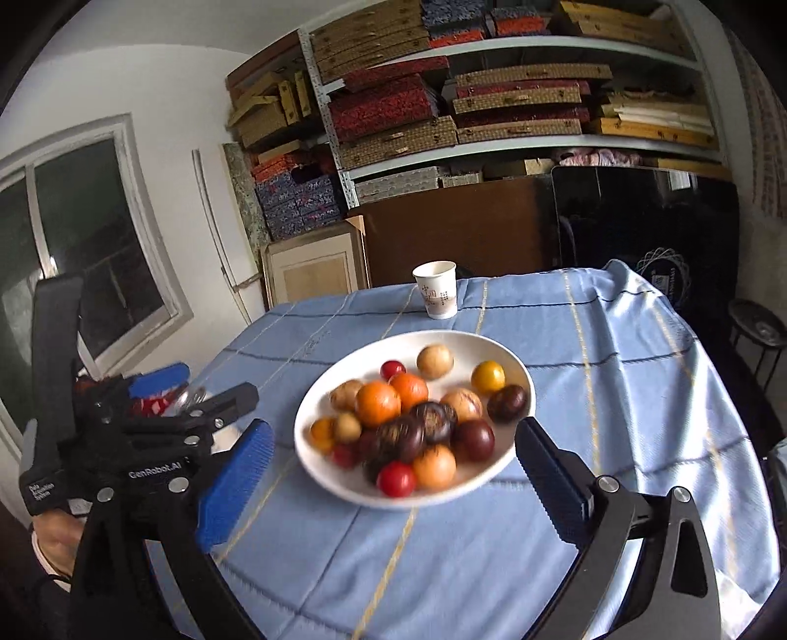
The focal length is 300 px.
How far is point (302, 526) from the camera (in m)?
0.23
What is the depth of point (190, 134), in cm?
107.1
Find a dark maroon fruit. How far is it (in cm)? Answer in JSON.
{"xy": [506, 403], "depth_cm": 27.2}
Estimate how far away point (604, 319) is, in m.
0.37
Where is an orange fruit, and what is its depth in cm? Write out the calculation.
Location: (378, 403)
Edge pixels: (356, 414), (396, 391)
Apparent size = √((396 - 356)² + (414 - 391)²) = 46 px
True size ≈ 4.4 cm
Depth = focal length × true size / apparent size = 300 × 4.4 / 46 = 28.7 cm
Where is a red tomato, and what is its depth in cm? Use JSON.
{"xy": [397, 478], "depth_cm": 20.6}
